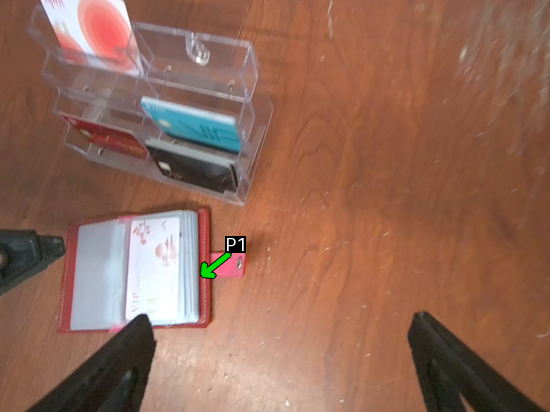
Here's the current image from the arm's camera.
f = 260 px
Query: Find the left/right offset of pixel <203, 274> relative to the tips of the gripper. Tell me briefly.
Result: I'd say 7.1 cm to the left.
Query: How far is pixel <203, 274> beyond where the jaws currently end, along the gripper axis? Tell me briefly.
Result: Around 12.5 cm forward.
